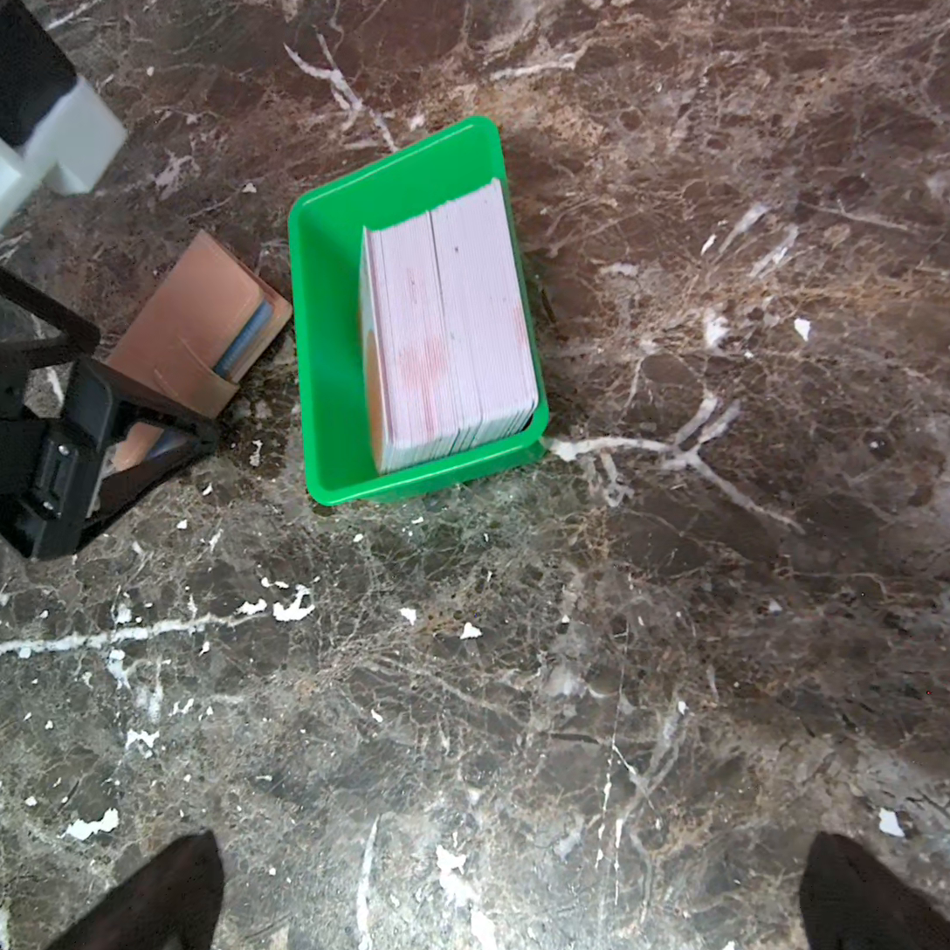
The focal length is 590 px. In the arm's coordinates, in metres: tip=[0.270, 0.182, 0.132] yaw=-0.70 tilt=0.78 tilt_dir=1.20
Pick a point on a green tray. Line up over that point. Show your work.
Green tray: at (452, 165)
Where the gripper would land: (615, 776)
Gap right in the picture: about -0.050 m
Gap up in the picture: about 0.218 m
Picture right, in the arm's axes = (cos(yaw), sin(yaw)) = (cos(-0.70), sin(-0.70)) = (0.765, -0.644)
Picture up, in the arm's axes = (-sin(yaw), cos(yaw)) = (0.644, 0.765)
Move = gap right * picture right + gap up * picture up = -0.050 * (0.765, -0.644) + 0.218 * (0.644, 0.765) = (0.102, 0.199) m
Target = tip + move = (0.270, 0.182) + (0.102, 0.199) = (0.372, 0.381) m
Length of the move = sqrt(0.102^2 + 0.199^2) = 0.224 m
Lined up already (within 0.02 m)? 0.224 >= 0.02, so no
